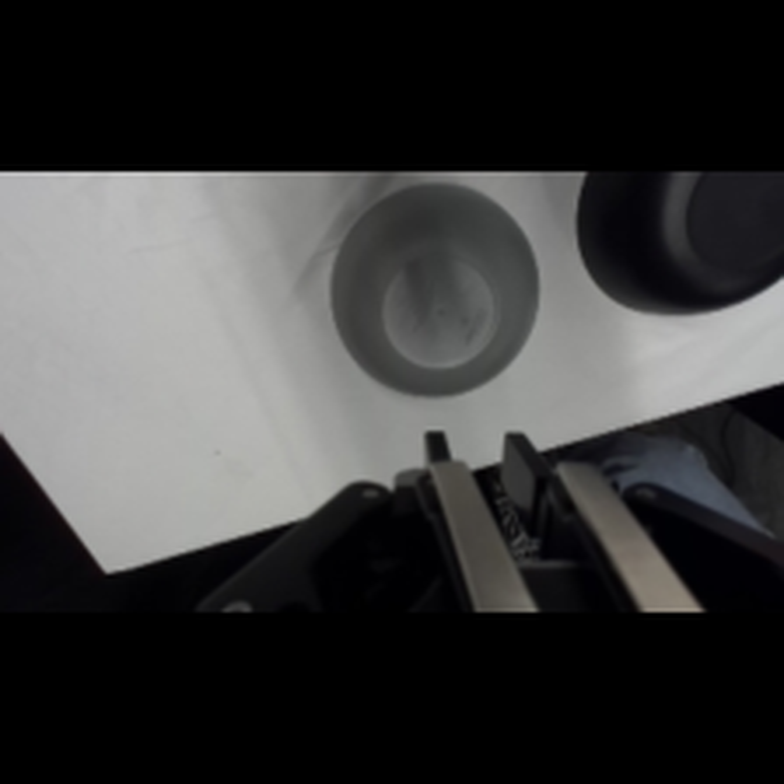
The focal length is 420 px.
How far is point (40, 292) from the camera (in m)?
0.360
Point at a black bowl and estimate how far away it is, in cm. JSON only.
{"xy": [656, 239], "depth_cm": 30.4}
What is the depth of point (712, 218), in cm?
28.5
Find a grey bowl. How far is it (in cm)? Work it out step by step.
Pixel: (435, 288)
Edges: (334, 290), (537, 290)
Size in pixels = 537 - 334 = 203 px
Real size ≈ 15.7 cm
Distance from the camera = focal length × real size / size in pixels = 420 × 15.7 / 203 = 32.5 cm
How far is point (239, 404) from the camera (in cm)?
40.1
